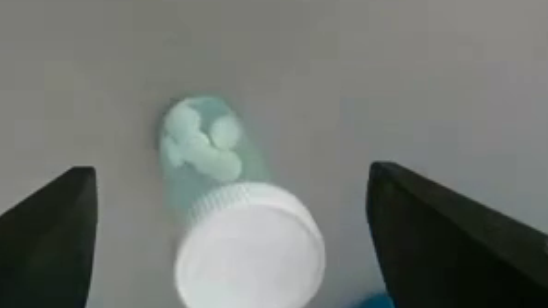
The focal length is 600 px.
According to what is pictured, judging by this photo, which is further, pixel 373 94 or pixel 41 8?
pixel 373 94

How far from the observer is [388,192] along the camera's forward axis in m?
0.110

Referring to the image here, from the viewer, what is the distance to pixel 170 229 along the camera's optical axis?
0.171m

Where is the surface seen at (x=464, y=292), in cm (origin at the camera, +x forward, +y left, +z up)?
(8.5, -2.4, -1.8)

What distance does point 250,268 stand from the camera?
10.3 cm

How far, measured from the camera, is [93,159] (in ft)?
0.513

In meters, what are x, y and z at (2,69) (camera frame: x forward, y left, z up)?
(0.140, 0.067, 0.021)

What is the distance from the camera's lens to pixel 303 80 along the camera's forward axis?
0.164 m

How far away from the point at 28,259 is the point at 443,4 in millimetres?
133

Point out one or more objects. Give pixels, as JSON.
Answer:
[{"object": "small clear bottle", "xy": [229, 227]}]

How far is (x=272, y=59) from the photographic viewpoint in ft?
0.521

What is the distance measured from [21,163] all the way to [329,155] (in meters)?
0.085

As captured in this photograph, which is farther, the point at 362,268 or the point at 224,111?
the point at 362,268

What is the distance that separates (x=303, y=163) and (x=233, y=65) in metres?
0.036

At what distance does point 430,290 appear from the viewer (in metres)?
0.097

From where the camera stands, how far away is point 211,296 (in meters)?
0.102

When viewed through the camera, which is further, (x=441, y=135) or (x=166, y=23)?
(x=441, y=135)

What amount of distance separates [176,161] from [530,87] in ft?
0.349
